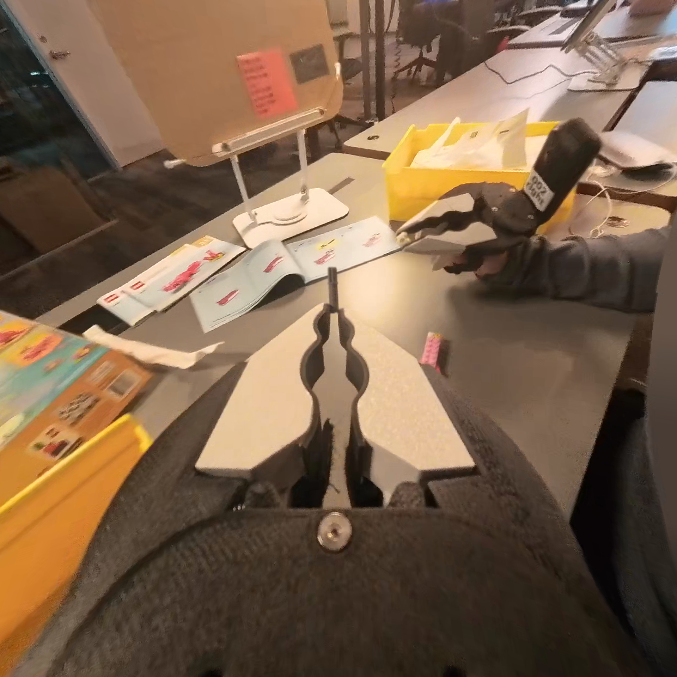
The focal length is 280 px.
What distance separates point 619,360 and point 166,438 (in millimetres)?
436

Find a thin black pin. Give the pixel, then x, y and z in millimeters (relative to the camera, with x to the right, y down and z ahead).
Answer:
[331, 287], at (-4, -28, 159)

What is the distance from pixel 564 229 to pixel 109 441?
2.195 feet

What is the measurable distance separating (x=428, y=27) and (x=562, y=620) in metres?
4.487

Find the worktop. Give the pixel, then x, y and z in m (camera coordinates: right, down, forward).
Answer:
(476, 329), at (0.180, -0.011, 0.371)

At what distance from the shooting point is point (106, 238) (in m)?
2.153

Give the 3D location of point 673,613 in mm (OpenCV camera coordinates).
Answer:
(249, 204, 211)

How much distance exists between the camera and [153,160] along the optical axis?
10.475ft

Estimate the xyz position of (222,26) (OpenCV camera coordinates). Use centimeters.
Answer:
(-16.7, -44.7, 40.7)

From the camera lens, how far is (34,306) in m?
1.717

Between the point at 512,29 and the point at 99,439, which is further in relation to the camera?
the point at 512,29

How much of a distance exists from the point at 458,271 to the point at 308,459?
40.2 centimetres

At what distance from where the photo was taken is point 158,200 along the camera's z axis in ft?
8.142

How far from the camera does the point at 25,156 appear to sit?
2.779m

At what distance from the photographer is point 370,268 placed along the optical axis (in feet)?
1.563

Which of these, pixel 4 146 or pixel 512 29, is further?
pixel 4 146

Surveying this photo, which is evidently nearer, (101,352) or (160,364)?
(101,352)

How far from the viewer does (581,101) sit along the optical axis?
31.72 inches

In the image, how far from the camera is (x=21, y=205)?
75.57 inches
